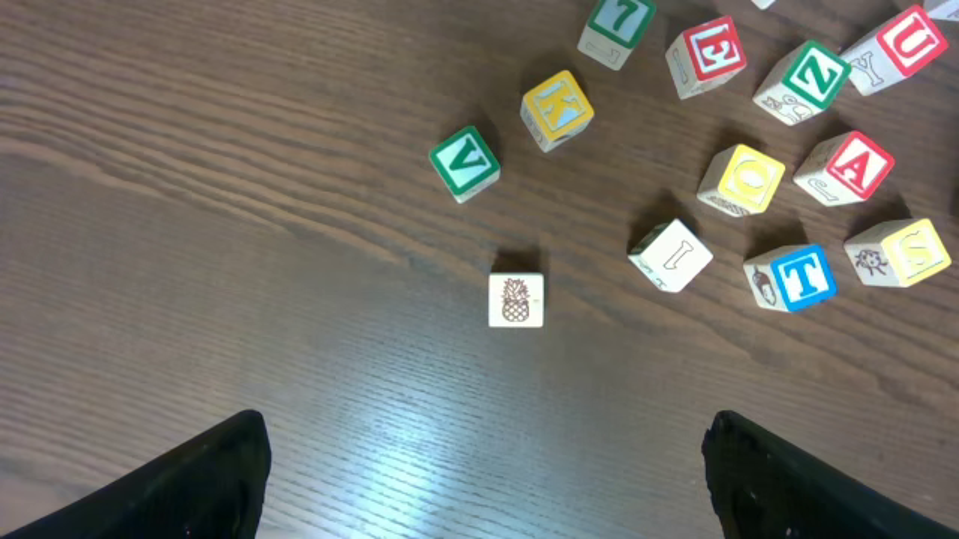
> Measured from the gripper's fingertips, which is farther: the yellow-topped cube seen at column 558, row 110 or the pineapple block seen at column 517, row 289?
the yellow-topped cube
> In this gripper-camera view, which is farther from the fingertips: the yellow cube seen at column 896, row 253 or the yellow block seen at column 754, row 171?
the yellow cube
